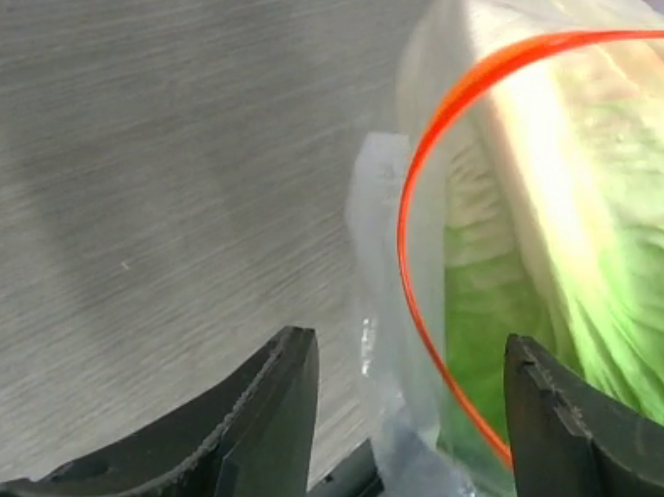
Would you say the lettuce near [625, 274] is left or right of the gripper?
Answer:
right
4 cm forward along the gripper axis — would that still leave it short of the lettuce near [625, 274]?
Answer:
nope
